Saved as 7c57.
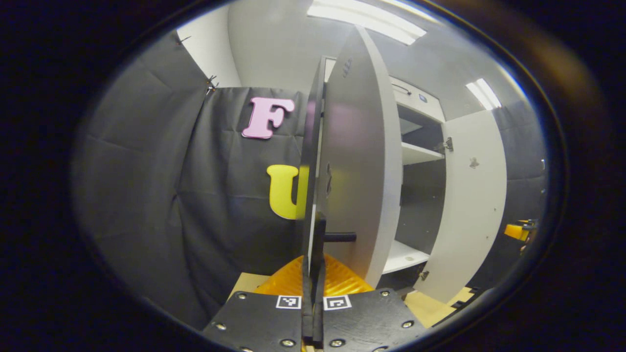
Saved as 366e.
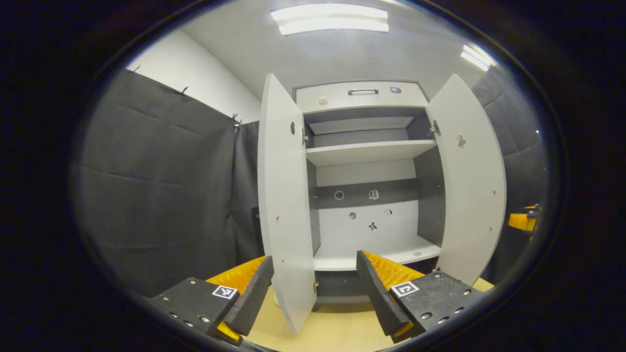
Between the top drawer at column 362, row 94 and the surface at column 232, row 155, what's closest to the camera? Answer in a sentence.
The top drawer at column 362, row 94 is in front.

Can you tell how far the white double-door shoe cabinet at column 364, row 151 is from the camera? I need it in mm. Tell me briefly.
Somewhere near 544 millimetres.

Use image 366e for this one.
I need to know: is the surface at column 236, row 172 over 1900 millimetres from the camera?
Nope.

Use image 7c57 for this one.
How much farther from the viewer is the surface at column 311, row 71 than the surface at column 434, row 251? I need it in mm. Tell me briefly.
1289 millimetres behind.

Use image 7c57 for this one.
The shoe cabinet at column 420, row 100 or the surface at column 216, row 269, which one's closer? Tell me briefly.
The shoe cabinet at column 420, row 100, I think.

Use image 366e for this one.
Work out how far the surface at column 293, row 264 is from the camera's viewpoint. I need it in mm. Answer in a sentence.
That's 329 millimetres.

